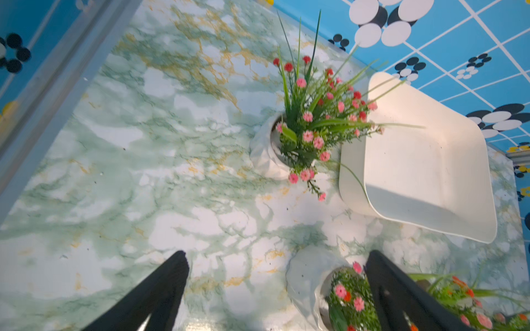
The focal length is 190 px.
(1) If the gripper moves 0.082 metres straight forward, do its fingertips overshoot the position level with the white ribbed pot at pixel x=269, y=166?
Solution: Nope.
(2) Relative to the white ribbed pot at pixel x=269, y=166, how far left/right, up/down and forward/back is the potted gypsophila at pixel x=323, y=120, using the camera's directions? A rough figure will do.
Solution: Right 0.06 metres, up 0.05 metres, back 0.06 metres.
